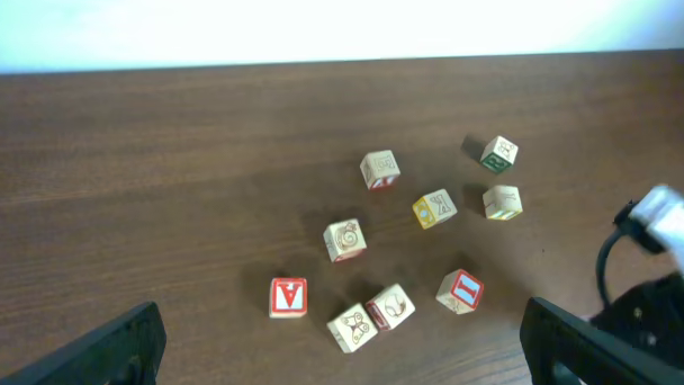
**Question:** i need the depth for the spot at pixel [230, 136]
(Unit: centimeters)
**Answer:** 40.5 centimeters

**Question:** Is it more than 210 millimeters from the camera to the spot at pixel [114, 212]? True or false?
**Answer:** true

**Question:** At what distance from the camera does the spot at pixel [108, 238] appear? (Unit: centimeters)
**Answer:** 33.1 centimeters

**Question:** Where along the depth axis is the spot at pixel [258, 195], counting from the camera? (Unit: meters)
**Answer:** 0.384 meters

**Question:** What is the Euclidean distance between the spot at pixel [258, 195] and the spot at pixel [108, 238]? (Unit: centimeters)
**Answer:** 14.1 centimeters

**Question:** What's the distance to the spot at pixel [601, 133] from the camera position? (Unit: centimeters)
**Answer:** 56.6 centimeters

